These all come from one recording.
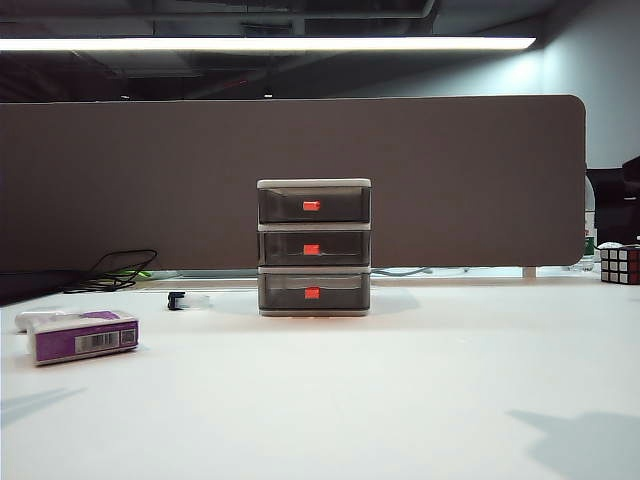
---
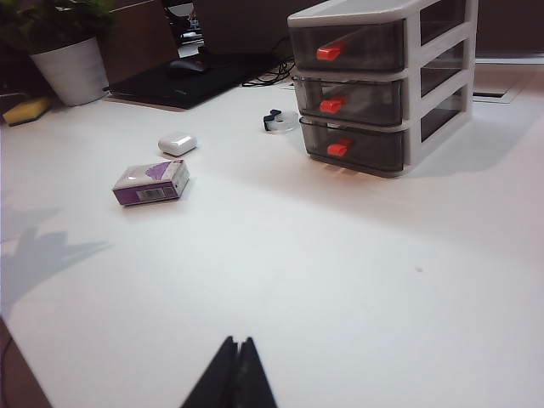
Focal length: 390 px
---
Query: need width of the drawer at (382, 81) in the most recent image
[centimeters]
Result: I'd put it at 3.8 cm.
